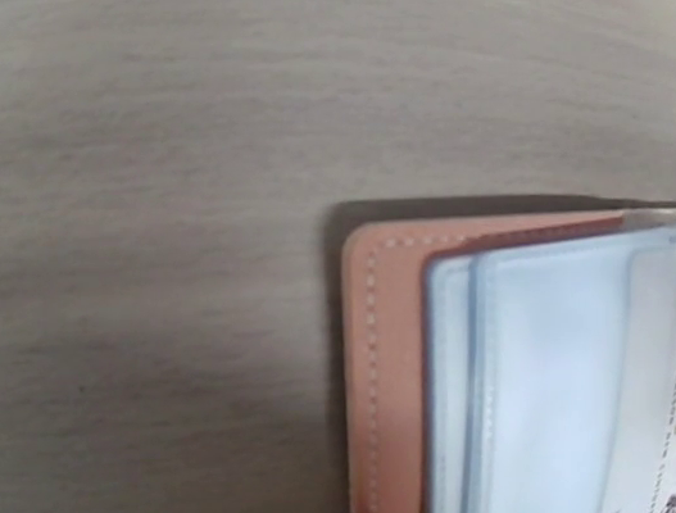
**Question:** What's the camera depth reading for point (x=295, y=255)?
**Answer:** The z-distance from the camera to point (x=295, y=255) is 80 millimeters.

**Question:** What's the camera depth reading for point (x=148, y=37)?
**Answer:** The z-distance from the camera to point (x=148, y=37) is 69 millimeters.

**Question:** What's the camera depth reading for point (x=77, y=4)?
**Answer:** The z-distance from the camera to point (x=77, y=4) is 65 millimeters.

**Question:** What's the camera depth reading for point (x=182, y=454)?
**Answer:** The z-distance from the camera to point (x=182, y=454) is 77 millimeters.

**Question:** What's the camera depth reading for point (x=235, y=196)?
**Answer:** The z-distance from the camera to point (x=235, y=196) is 76 millimeters.

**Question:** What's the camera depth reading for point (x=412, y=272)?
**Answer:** The z-distance from the camera to point (x=412, y=272) is 81 millimeters.

